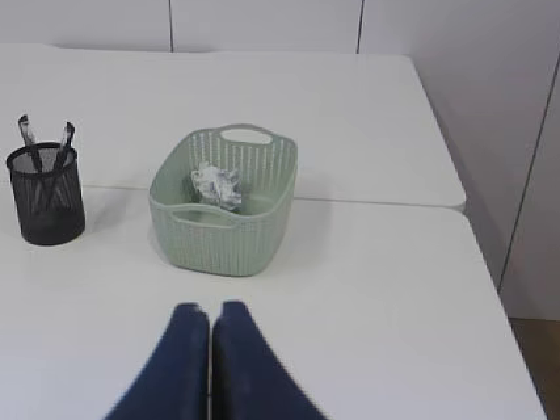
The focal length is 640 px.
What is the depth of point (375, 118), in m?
1.077
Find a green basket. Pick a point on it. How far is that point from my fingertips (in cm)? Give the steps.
Where the fingertips would meet: pixel (206, 320), depth ≈ 12.1 cm
Green basket: pixel (205, 238), depth ≈ 69.3 cm
Ahead = object depth - fingertip depth = 69.3 - 12.1 = 57.2 cm
Right of the fingertips ≈ -0.7 cm
Down from the fingertips ≈ 3.1 cm
Distance = √(ahead² + right² + down²) = √(57.2² + (-0.7)² + 3.1²) = 57.3 cm
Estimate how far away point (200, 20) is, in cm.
136.7
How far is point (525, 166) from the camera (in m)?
1.441
